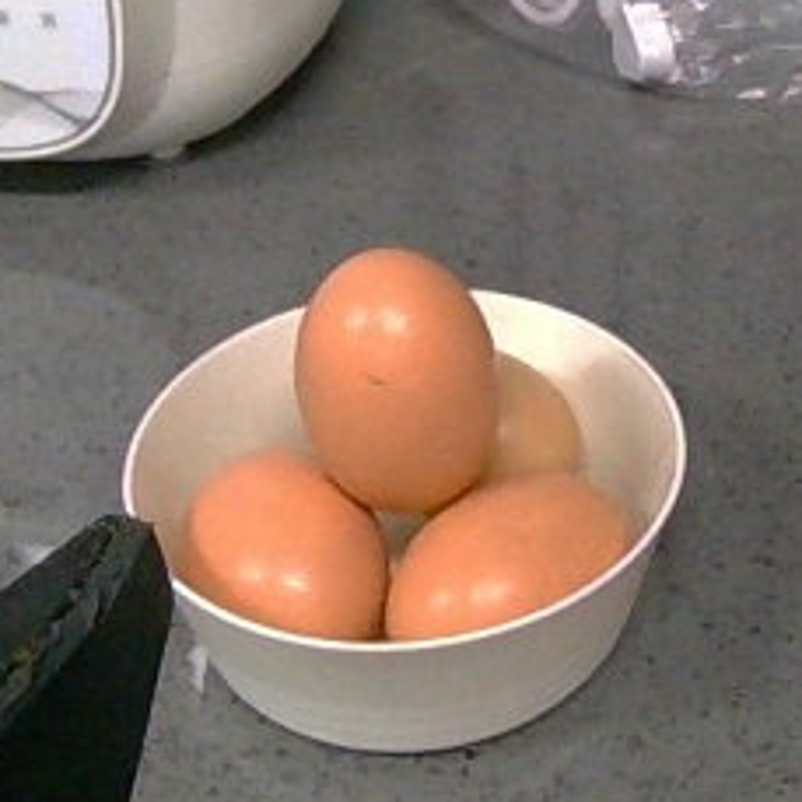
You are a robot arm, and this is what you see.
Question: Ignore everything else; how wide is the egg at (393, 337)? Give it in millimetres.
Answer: Around 41 mm, I'd say.

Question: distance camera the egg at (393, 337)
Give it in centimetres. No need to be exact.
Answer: Estimated at 28 cm.

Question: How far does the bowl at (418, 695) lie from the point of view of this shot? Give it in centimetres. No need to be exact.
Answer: Around 27 cm.

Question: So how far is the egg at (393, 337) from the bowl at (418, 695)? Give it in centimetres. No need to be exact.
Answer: Close to 7 cm.

